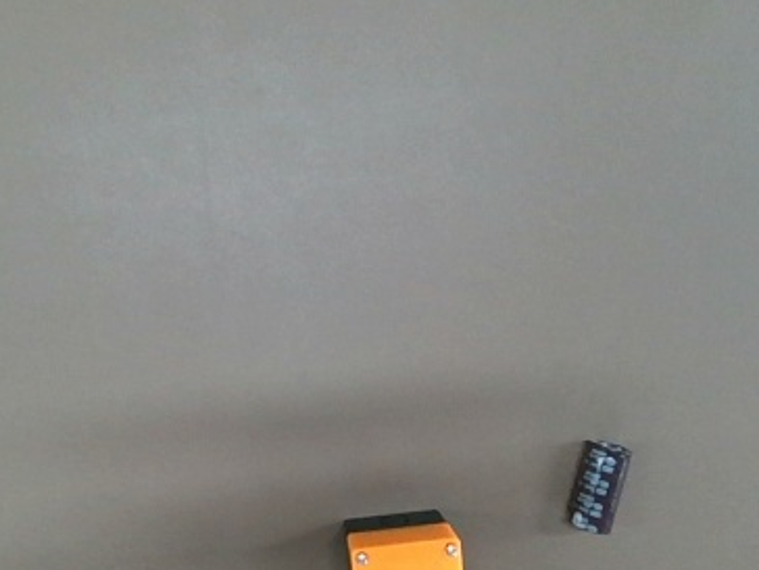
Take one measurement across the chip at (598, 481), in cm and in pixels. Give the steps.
Physical span ≈ 6.4 cm
Edges: (585, 532), (609, 443)
Span in the image = sqrt((609 - 585)^2 + (532 - 443)^2) = 92 px
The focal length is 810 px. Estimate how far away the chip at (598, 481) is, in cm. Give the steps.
Depth = focal length * physical span / span in the image = 810 * 6.4 / 92 = 56.3 cm
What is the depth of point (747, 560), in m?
0.591
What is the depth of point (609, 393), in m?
0.575
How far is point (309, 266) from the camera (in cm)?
56.2
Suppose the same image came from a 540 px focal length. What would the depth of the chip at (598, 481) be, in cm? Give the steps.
Depth = focal length * physical span / span in the image = 540 * 6.4 / 92 = 37.6 cm
